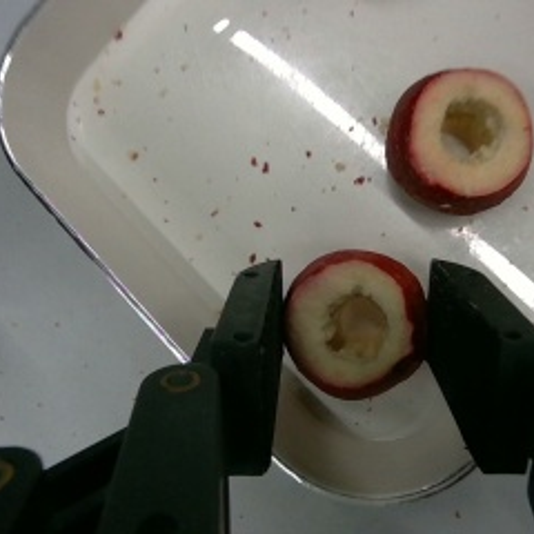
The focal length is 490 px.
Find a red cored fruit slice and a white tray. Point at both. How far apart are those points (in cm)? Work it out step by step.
Red cored fruit slice: at (459, 143), depth ≈ 10.7 cm
White tray: at (192, 112), depth ≈ 13.0 cm
Difference in the image plane ≈ 6.6 cm
Depth difference = 13.0 - 10.7 = 2.3 cm
Straight-line distance = √(difference in the image plane² + depth difference²) = √(6.6² + 2.3²) = 7.0 cm
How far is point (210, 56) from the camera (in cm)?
13.1
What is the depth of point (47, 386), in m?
0.135
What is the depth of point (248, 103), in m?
0.127
